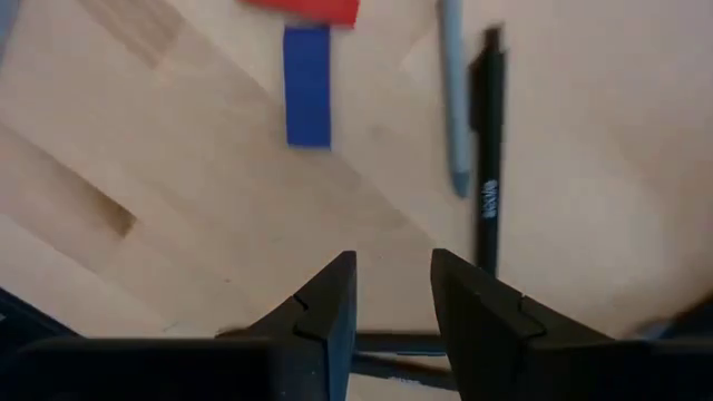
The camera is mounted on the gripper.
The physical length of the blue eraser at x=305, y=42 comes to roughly 5.0cm.
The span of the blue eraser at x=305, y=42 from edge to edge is 1.9cm.
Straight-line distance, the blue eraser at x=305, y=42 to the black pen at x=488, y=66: 7.8cm.
